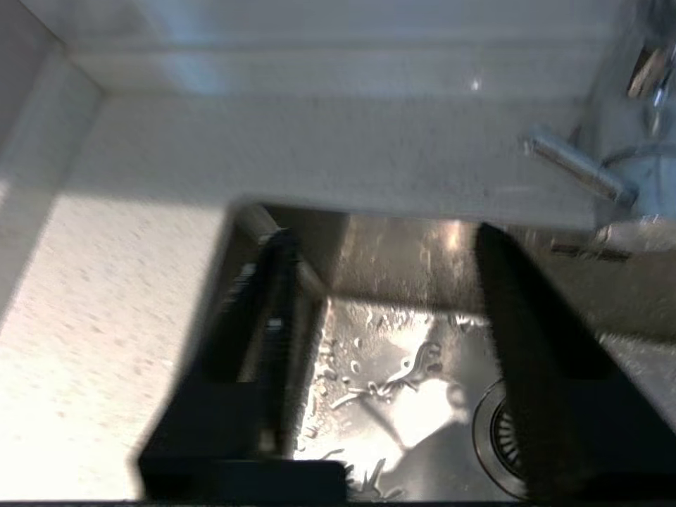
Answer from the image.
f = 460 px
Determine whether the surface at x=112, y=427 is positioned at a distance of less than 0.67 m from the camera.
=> Yes.
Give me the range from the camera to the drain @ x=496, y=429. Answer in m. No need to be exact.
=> Roughly 0.48 m from the viewpoint.
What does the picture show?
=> A dark gripper is held over a wet metal sink set in a pale speckled countertop.
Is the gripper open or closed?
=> It is open.
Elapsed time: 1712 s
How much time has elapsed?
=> The elapsed time is 1712 s.
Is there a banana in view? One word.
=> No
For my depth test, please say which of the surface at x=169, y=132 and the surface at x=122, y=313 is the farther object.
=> The surface at x=169, y=132 lies farther out.
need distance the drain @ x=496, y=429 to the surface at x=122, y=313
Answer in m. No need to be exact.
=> Roughly 0.38 m in a straight line.
